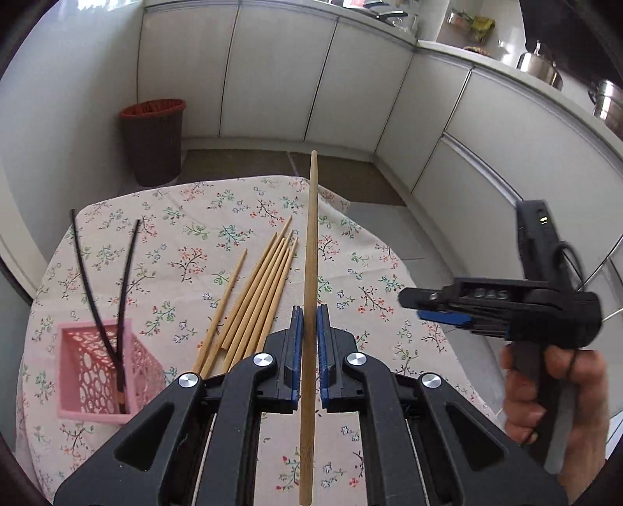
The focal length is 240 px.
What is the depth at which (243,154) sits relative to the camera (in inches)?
39.63

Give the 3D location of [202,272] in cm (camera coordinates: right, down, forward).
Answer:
(-14.1, 2.2, 28.8)

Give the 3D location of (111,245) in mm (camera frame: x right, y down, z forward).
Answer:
(-299, -15, 266)

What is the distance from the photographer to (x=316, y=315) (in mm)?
120

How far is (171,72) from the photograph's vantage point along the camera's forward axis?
0.628 metres

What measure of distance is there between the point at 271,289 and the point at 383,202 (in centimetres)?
86.2

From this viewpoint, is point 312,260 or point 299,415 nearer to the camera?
point 312,260

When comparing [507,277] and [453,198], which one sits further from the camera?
[453,198]

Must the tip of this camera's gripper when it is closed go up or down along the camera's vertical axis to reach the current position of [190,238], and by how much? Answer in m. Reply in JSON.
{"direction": "up", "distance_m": 0.059}

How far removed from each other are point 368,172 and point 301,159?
1.155 ft

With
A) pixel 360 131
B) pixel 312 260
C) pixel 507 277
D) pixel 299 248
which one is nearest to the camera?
pixel 312 260

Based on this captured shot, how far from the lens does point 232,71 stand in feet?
2.364

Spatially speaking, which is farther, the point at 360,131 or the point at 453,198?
the point at 360,131

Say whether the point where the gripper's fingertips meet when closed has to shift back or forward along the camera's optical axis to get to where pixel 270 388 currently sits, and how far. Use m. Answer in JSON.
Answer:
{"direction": "back", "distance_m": 0.061}

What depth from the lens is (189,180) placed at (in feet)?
2.669

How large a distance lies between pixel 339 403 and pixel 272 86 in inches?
42.49

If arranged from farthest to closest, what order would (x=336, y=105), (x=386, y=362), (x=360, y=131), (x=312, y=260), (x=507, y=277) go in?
(x=360, y=131) → (x=336, y=105) → (x=507, y=277) → (x=386, y=362) → (x=312, y=260)

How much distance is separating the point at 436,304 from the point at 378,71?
1122 millimetres

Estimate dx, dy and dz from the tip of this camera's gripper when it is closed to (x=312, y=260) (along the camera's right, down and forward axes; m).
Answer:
(0.001, -0.031, 0.011)

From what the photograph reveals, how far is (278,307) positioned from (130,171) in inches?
37.53

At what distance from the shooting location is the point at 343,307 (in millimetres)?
304

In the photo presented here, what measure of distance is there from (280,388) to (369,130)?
1.258 m

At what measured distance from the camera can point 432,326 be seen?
312mm

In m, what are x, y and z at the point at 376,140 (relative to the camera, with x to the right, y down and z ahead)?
(0.340, -0.607, 1.138)

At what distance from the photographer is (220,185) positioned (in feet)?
1.267

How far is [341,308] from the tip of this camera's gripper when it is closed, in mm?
179

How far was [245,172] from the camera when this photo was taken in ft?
3.011
